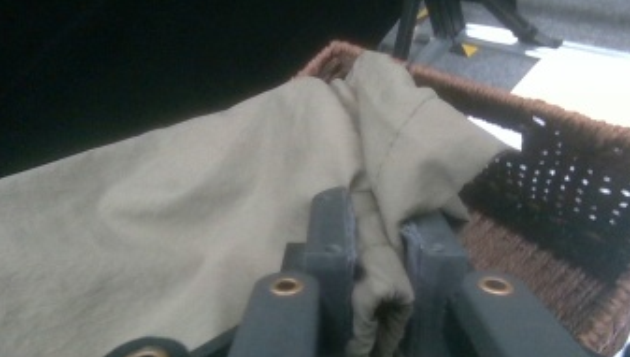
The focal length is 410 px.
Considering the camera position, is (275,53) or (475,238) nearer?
(475,238)

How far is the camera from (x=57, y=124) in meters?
0.845

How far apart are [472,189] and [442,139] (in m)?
0.244

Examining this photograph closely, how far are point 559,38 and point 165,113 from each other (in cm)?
117.2

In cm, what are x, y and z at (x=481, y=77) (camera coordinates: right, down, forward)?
(52.5, -31.8, 126.7)

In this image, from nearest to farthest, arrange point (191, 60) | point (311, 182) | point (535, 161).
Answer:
point (311, 182) → point (535, 161) → point (191, 60)

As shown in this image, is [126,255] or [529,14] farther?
[529,14]

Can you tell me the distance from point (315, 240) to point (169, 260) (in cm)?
10.5

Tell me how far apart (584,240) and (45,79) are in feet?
3.003

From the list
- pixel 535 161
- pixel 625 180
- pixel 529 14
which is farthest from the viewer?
pixel 529 14

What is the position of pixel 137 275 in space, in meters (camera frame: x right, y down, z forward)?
(-0.073, 0.040, 0.169)

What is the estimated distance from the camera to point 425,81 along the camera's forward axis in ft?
0.880

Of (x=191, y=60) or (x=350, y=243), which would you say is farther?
(x=191, y=60)

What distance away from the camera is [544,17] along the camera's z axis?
1.310 meters

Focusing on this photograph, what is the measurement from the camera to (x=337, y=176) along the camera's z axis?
0.429 feet

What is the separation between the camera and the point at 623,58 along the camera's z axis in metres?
1.093

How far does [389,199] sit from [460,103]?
0.587 ft

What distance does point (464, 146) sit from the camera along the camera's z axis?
0.096 meters

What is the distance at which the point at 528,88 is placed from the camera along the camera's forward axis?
390 millimetres

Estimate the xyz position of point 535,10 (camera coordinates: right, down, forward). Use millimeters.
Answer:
(743, -567, 1348)

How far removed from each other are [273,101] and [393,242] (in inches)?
4.56

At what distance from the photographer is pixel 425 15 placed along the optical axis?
1.474 meters

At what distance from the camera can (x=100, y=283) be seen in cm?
16.9
